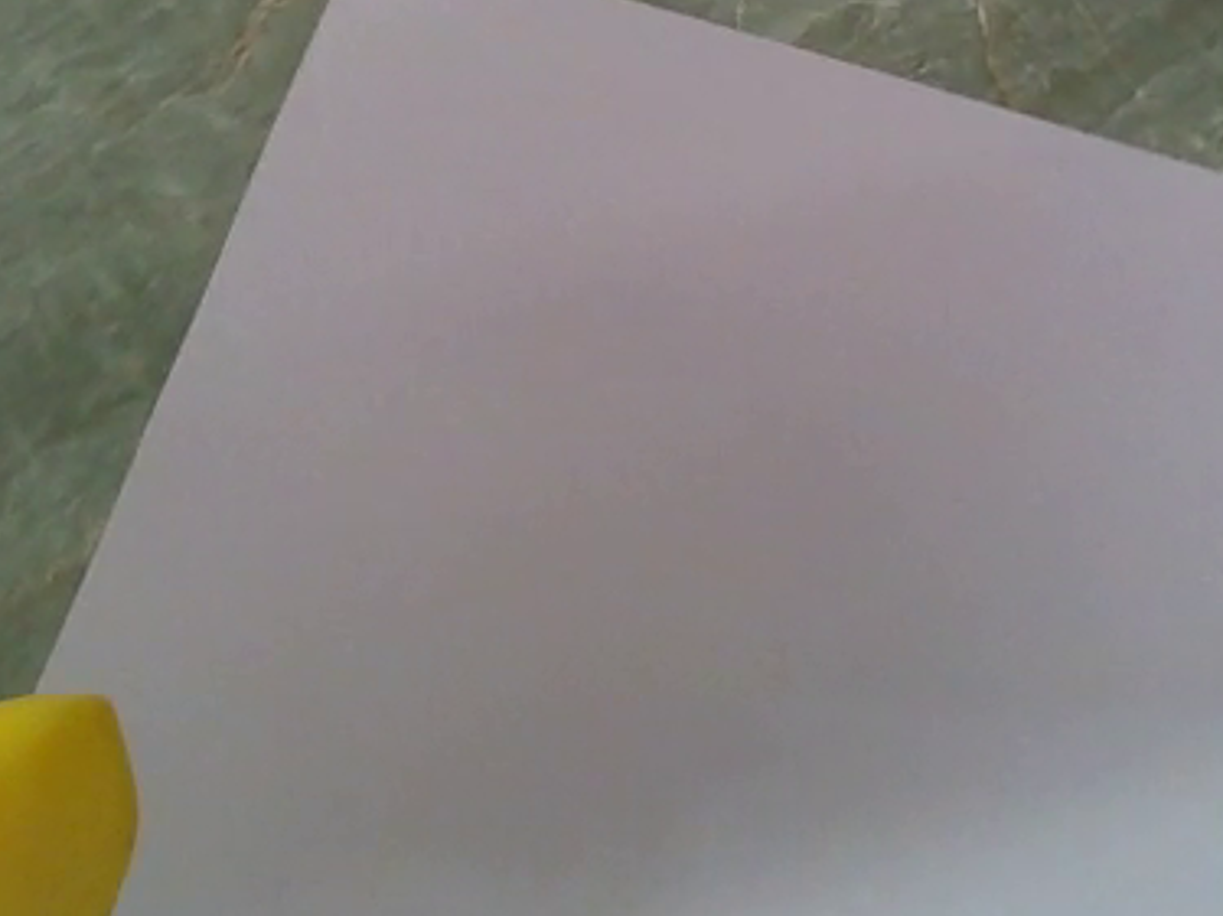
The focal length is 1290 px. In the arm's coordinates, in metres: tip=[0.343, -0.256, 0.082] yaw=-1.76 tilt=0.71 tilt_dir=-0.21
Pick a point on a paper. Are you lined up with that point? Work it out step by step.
Paper: at (777, 552)
Where the gripper would land, going straight down: (745, 700)
Error right in the image ≈ 0.004 m
Error up in the image ≈ 0.018 m
Image right, in the arm's axes = (cos(yaw), sin(yaw)) = (cos(-1.76), sin(-1.76)) = (-0.188, -0.982)
Image up, in the arm's axes = (-sin(yaw), cos(yaw)) = (0.982, -0.188)
Move = error right × image right + error up × image up = 0.004 × (-0.188, -0.982) + 0.018 × (0.982, -0.188) = (0.017, -0.007) m
New position = tip + move = (0.343, -0.256) + (0.017, -0.007) = (0.360, -0.263) m
Distance to move = √(0.017² + (-0.007)²) = 0.018 m
Lined up (within 0.02 m)? 0.018 < 0.02, so yes
